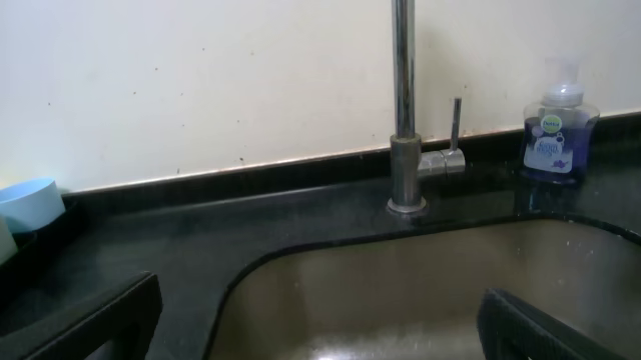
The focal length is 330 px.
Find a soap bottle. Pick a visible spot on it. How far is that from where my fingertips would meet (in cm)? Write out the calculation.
Where the fingertips would meet: pixel (320, 299), depth ≈ 9.7 cm
Soap bottle: pixel (562, 119), depth ≈ 41.2 cm
Forward = object depth - fingertip depth = 41.2 - 9.7 = 31.5 cm
Right of the fingertips ≈ 30.8 cm
Down from the fingertips ≈ -11.6 cm
Total distance = sqrt(forward^2 + right^2 + down^2) = sqrt(31.5^2 + 30.8^2 + (-11.6)^2) = 45.6 cm
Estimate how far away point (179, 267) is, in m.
0.389
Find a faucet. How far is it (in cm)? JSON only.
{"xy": [415, 165], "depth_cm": 40.2}
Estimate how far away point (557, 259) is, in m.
0.386
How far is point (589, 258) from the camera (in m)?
0.368
